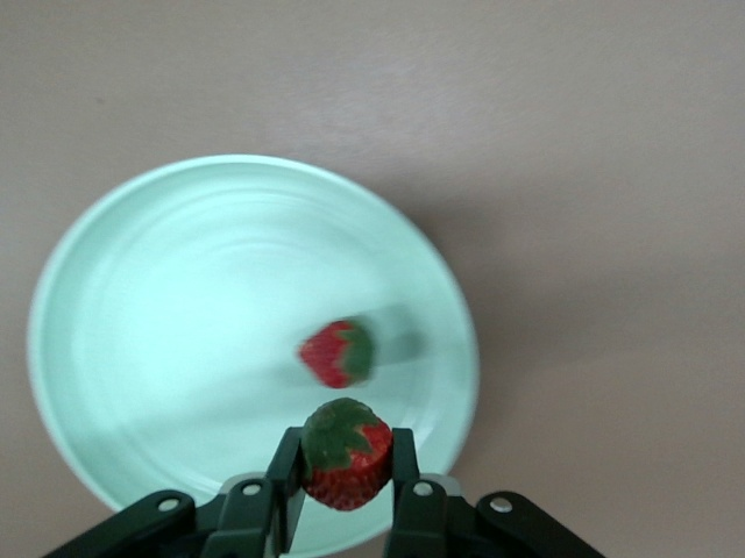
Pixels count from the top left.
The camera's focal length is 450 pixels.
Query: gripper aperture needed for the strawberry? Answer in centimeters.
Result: 2.7cm
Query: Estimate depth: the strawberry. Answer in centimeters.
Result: 13.4cm
